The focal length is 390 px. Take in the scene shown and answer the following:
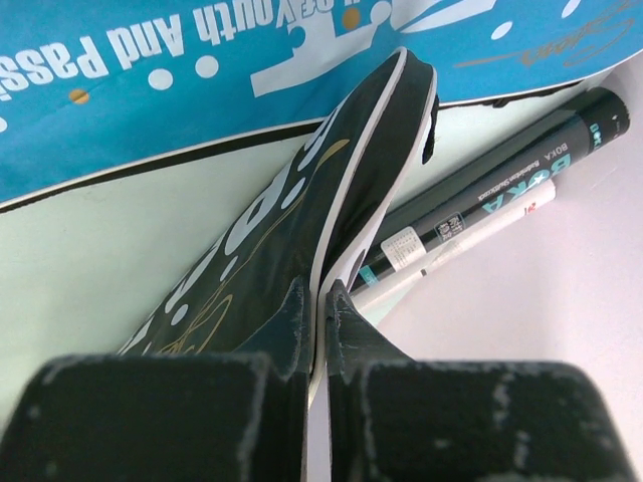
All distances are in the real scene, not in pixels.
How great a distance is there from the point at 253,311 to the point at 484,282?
1.941 feet

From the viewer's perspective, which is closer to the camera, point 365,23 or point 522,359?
point 365,23

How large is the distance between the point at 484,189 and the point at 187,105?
35.3 cm

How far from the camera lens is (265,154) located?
319mm

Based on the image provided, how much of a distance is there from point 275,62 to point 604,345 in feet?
1.841

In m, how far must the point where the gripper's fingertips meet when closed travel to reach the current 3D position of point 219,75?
0.138

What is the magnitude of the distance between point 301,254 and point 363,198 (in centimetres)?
3.2

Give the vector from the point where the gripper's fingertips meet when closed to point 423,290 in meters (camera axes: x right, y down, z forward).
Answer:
(0.202, 0.078, 0.650)

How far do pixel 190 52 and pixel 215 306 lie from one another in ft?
0.440

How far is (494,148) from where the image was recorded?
47.9 cm

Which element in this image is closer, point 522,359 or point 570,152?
point 570,152

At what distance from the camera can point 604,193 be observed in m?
0.501

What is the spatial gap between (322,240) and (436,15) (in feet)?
0.649

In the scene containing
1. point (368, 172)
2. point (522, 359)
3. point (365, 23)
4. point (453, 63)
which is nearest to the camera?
point (368, 172)

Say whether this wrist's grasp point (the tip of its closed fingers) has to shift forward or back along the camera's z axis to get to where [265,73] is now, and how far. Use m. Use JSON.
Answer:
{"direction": "forward", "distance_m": 0.078}

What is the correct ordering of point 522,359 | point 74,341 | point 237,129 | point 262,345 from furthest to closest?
1. point 522,359
2. point 74,341
3. point 237,129
4. point 262,345

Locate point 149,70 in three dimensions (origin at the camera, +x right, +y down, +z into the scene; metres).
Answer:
(-0.087, -0.085, 0.192)

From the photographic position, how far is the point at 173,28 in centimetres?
18.2

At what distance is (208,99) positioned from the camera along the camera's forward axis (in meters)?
0.224

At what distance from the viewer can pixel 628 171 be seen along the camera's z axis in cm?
47.7

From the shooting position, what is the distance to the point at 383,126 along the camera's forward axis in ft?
0.515

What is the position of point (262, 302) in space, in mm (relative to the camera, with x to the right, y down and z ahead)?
(-26, 25, 165)

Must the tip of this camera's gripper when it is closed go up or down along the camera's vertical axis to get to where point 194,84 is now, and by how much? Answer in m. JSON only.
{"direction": "up", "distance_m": 0.103}

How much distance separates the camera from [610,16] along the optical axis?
0.331 meters

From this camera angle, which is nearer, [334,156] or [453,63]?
[334,156]

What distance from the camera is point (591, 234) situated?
521 mm

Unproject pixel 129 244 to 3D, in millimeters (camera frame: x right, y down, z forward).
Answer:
(-168, 1, 335)
